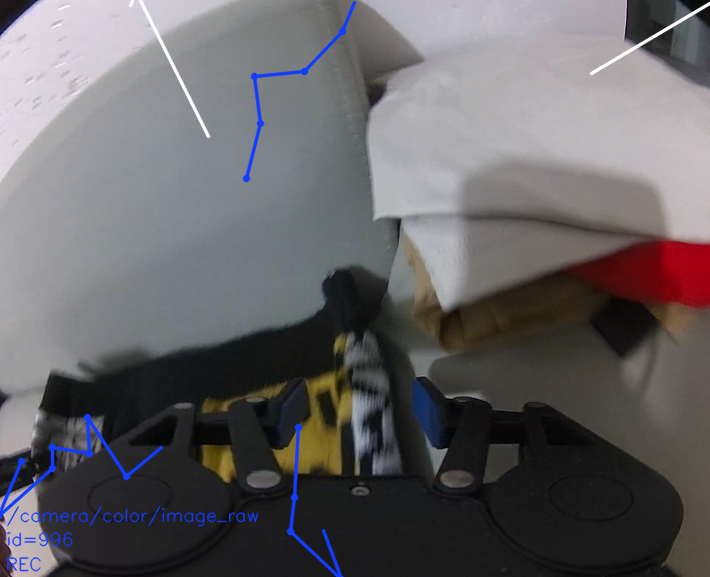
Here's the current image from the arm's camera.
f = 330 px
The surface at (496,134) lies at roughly 11 centimeters from the camera.
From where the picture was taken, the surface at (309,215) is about 21 centimeters away.
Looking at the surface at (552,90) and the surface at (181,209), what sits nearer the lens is the surface at (552,90).
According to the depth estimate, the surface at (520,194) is 10 centimeters from the camera.
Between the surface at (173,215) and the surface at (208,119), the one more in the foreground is the surface at (208,119).
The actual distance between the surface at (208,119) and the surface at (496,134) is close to 17 centimeters.
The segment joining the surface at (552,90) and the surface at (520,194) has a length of 6 centimeters.
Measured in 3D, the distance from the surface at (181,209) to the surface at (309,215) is 9 centimeters.
